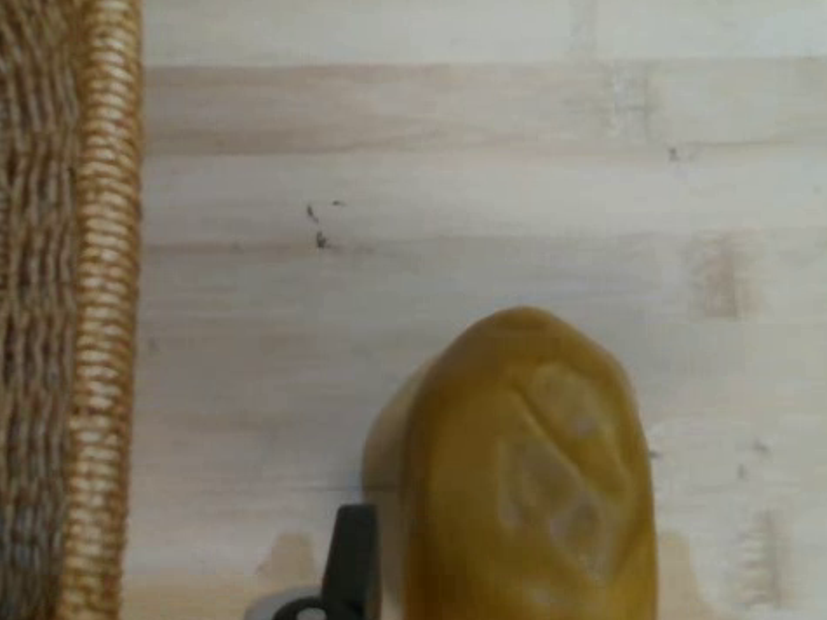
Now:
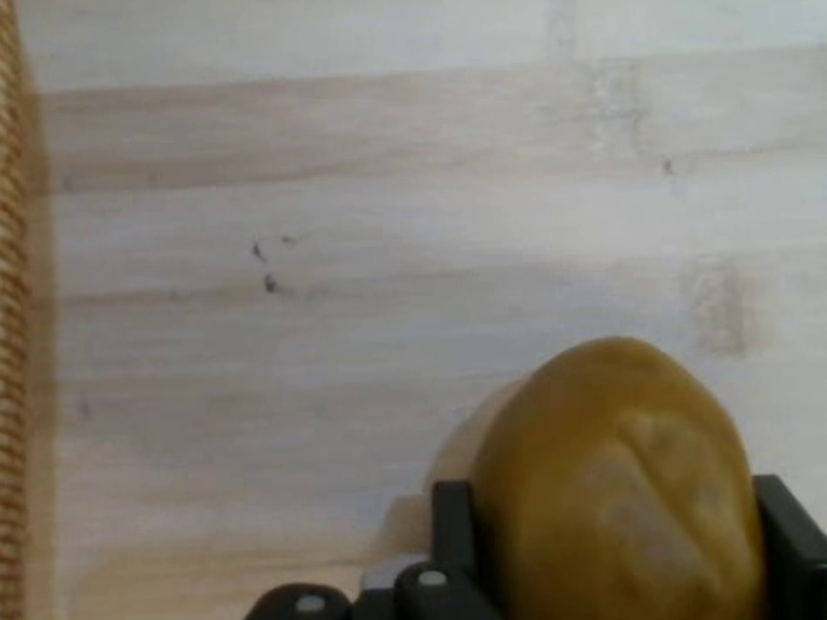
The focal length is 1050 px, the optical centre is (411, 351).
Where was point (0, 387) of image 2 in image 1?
[124, 291]
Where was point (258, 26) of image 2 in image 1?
[316, 18]
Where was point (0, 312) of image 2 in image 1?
[125, 229]
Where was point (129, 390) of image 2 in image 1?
[193, 330]
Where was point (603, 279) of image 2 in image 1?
[614, 250]
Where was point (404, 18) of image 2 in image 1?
[446, 16]
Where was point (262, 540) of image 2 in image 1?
[308, 465]
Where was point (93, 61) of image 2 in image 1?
[169, 41]
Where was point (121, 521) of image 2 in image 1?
[183, 444]
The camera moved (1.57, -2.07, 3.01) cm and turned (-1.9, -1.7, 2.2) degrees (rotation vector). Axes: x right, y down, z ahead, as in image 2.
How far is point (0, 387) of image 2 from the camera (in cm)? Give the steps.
In image 1: (124, 291)
Lens distortion: small
With the camera's turn undone = (124, 291) rotated by (1.9, 1.7, -2.2) degrees = (154, 267)
Parallax in x = 154 - 0 = 154 px
Pixels from centre = 154 - 411 = -257 px
Depth = (focal length · move right - pixels from centre · move ahead) / parallax = (1050 · 1.57 - (-257) · 3.01) / 154 = (1648.5 - (-773.57)) / 154 = 2422.07 / 154 = 15.7 cm
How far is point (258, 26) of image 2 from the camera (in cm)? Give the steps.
In image 1: (316, 18)
Lens distortion: small
With the camera's turn undone = (316, 18) rotated by (1.9, 1.7, -2.2) degrees = (333, -17)
Parallax in x = 333 - 258 = 75 px
Pixels from centre = 333 - 411 = -78 px
Depth = (focal length · move right - pixels from centre · move ahead) / parallax = (1050 · 1.57 - (-78) · 3.01) / 75 = (1648.5 - (-234.78)) / 75 = 1883.28 / 75 = 25.1 cm
